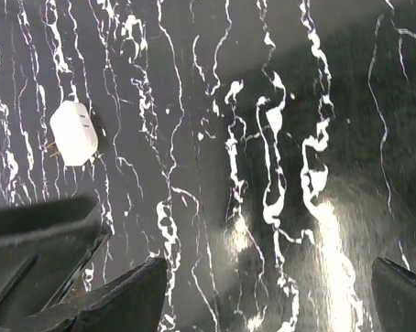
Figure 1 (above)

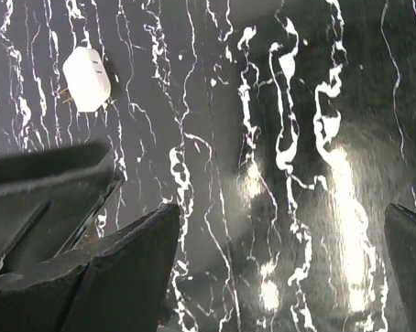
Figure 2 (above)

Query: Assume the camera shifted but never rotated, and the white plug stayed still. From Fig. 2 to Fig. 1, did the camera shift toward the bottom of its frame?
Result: no
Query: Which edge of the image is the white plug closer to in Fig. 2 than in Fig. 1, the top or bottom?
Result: top
